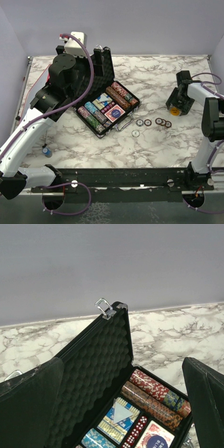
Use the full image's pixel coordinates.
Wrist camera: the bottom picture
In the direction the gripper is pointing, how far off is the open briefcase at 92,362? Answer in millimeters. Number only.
152
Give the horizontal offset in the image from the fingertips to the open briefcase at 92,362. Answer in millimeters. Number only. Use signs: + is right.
-78
